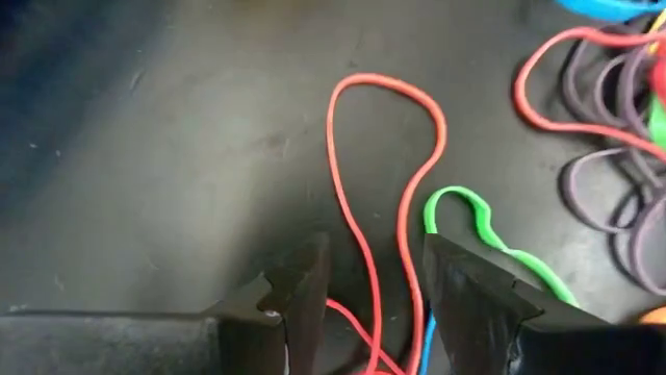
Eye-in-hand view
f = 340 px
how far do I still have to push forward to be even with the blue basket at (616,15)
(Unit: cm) 4.7 centimetres
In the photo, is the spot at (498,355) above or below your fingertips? below
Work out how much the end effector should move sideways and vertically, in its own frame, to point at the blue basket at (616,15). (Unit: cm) right: 9.7 centimetres / up: 7.5 centimetres
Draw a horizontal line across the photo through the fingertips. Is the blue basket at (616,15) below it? no
